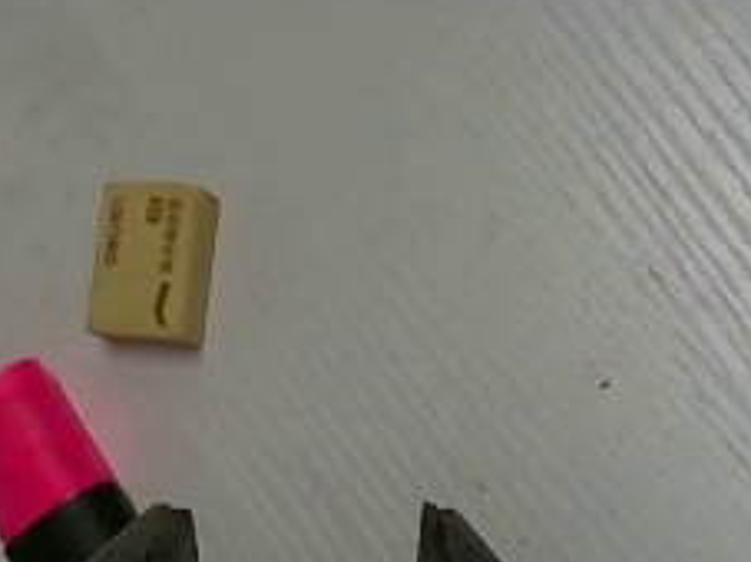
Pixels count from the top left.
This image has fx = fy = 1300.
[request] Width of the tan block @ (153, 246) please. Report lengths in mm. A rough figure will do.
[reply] 24 mm
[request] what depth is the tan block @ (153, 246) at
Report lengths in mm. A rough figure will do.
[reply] 266 mm
